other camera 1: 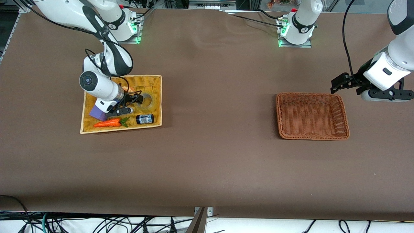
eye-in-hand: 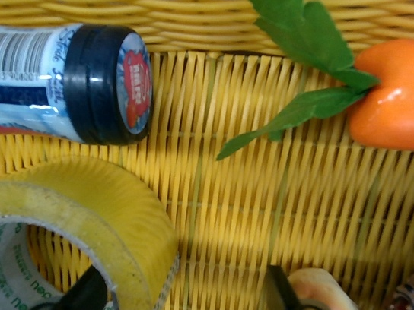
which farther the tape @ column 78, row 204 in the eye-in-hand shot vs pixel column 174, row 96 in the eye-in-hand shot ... pixel column 174, row 96 in the eye-in-hand shot
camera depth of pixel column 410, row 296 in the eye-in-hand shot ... 127 mm
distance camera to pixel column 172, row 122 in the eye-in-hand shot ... 150 mm
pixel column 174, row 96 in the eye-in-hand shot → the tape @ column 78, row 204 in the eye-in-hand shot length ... 67 mm
